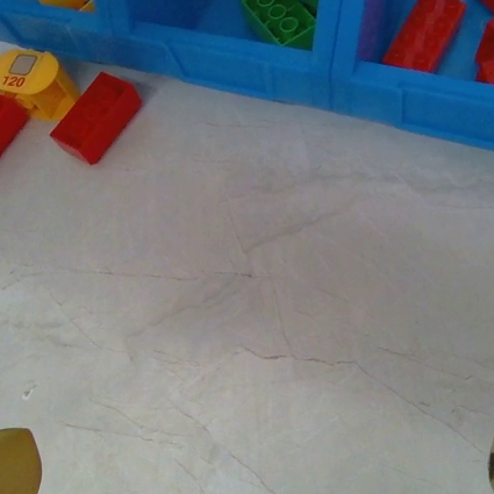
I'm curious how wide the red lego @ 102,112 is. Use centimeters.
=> approx. 3.8 centimeters
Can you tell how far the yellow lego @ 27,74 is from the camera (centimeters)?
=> approx. 34.1 centimeters
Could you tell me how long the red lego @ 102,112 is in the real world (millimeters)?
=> approx. 66 millimeters
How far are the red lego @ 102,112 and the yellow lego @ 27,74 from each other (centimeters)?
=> approx. 7.0 centimeters
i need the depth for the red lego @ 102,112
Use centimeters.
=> approx. 33.0 centimeters
